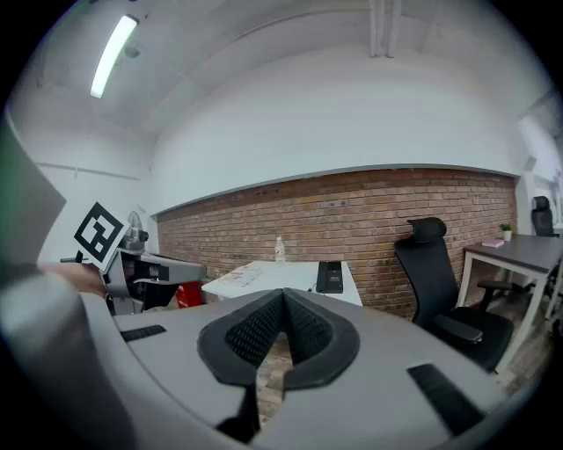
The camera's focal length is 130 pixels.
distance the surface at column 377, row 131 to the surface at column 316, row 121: 48 centimetres
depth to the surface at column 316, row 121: 88 centimetres
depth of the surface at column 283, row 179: 103 centimetres
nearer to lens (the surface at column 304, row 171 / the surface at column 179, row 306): the surface at column 304, row 171
